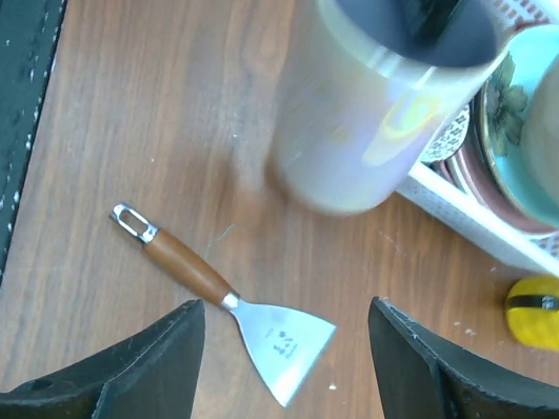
(1) Where along the depth axis is the yellow mug @ (548, 316), counting from the camera? Tell me briefly.
Solution: About 42.5cm.
(2) Where along the depth axis is the spatula blade @ (286, 339), counting from the camera? Tell me briefly.
Solution: About 38.0cm.
(3) Which way should I jog the tool to line it up with the yellow mug @ (548, 316), left or right? Tell me briefly.
Solution: Right, no doubt.
